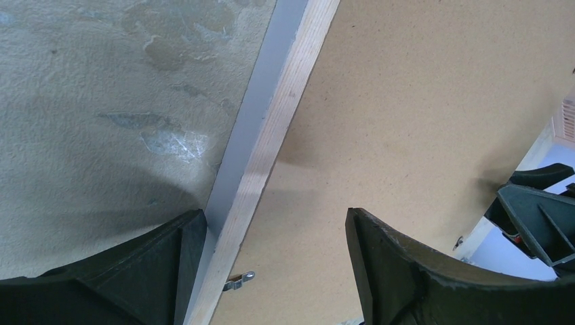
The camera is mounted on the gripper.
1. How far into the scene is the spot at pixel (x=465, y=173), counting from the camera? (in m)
0.29 m
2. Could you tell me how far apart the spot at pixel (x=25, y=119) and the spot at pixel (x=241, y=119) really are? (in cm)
8 cm
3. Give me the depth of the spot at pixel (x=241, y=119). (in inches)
5 in
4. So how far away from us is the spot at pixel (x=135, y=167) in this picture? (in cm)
12 cm
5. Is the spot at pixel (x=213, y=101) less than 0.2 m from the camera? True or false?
True
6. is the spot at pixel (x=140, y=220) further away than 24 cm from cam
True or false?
False
